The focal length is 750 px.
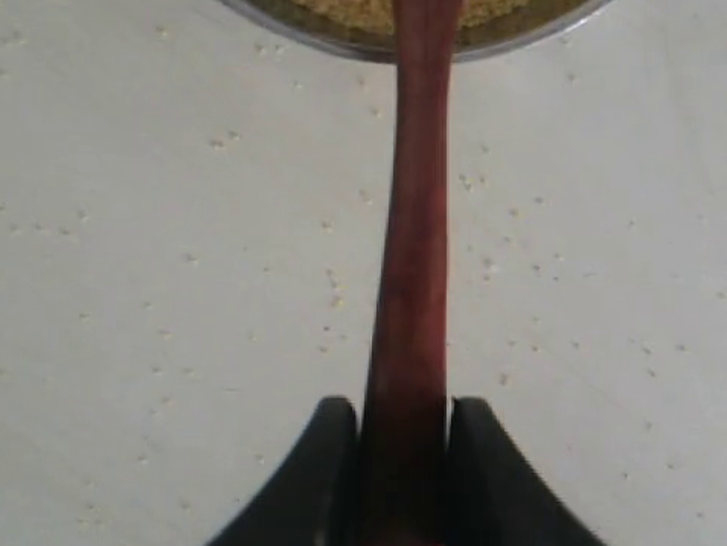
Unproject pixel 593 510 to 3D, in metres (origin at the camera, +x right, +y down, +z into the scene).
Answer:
(0.084, 0.086, 0.273)

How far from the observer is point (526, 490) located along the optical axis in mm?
89

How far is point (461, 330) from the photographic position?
0.245 metres

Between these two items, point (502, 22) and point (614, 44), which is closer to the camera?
point (502, 22)

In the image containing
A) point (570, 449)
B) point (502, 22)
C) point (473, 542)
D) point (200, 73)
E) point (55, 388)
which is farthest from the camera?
point (570, 449)

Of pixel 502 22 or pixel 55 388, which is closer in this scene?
pixel 502 22

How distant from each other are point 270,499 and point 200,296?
155mm

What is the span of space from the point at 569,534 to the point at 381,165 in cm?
15.9

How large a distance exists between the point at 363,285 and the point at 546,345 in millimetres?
66

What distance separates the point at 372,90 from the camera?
0.218 meters

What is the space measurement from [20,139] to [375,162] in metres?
0.099

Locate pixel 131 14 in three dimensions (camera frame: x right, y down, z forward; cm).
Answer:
(-6.3, -7.0, 20.7)

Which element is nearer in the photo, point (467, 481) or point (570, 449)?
point (467, 481)

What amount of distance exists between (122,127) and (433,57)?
13.2 centimetres

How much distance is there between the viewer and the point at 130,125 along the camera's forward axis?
21.7 cm

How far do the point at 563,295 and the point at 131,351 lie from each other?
13.8 centimetres

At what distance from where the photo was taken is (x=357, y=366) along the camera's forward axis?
247mm

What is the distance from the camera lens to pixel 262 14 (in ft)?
0.484

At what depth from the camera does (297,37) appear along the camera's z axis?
0.149 m

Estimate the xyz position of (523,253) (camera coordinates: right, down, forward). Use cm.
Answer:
(5.1, -0.6, 23.8)

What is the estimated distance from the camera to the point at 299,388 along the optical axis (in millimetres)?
248

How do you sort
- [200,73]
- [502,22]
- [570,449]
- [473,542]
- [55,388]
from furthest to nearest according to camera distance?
[570,449], [55,388], [200,73], [502,22], [473,542]

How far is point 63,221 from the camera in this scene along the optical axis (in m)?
0.225
